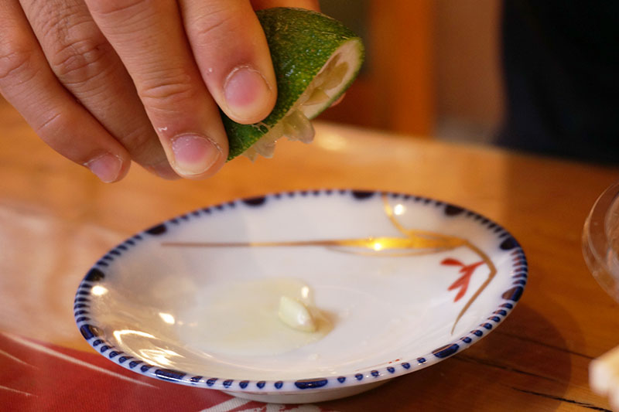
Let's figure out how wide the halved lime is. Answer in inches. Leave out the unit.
1.7
